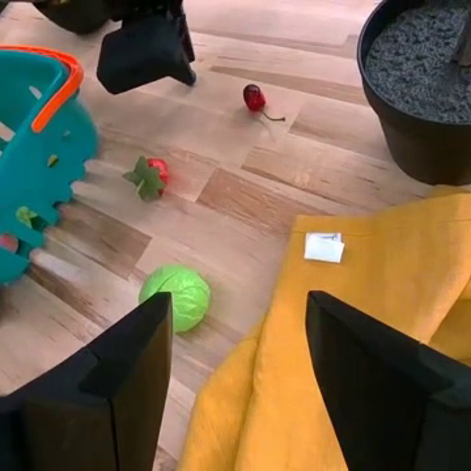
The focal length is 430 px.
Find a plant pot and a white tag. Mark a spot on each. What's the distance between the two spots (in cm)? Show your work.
Plant pot: pixel (448, 152), depth ≈ 25.0 cm
White tag: pixel (322, 246), depth ≈ 29.7 cm
Difference in the image plane ≈ 8.4 cm
Depth difference = 29.7 - 25.0 = 4.7 cm
Total distance = sqrt(difference in the image plane^2 + depth difference^2) = sqrt(8.4^2 + 4.7^2) = 9.6 cm
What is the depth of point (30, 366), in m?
0.36
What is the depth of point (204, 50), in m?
0.45
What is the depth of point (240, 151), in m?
0.38
